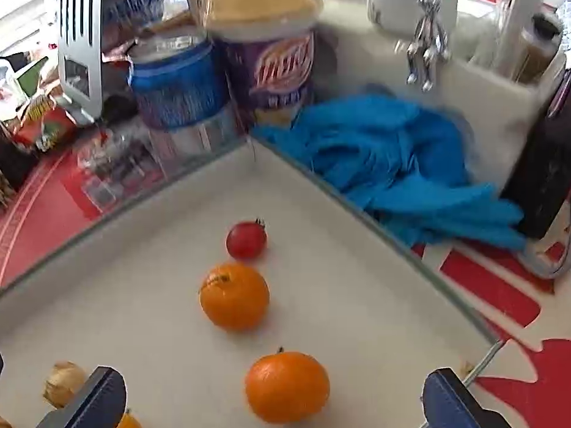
Prompt: With the orange seen at (287,387) as the destination, does the blue gloves seen at (392,164) travel closer to the camera or farther from the camera?
[1] farther
[2] closer
Response: 2

Prompt: State which way the blue gloves seen at (392,164) must move sideways for it to be horizontally centred in the photo.
[1] right
[2] left
Response: 2

Prompt: which way does the orange seen at (287,387) need to move to get to the blue gloves seen at (392,164)? left or right?
[1] right
[2] left
Response: 1

Prompt: Does the orange seen at (287,387) have a width smaller than 76 millimeters?
[1] Yes
[2] No
Response: 1

Prompt: Which way, up or down in the image, would the blue gloves seen at (392,164) have to slide to end up at the orange seen at (287,387)?
[1] down
[2] up
Response: 1

